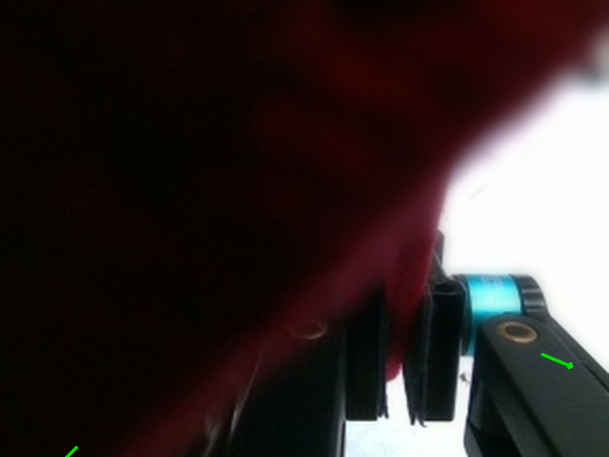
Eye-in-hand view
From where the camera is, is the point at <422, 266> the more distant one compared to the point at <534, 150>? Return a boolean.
false
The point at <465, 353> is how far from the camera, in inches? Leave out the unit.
3.3
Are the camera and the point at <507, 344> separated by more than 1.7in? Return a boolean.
true
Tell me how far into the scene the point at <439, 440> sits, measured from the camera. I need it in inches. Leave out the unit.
8.0
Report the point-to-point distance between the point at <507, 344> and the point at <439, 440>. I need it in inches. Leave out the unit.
6.3
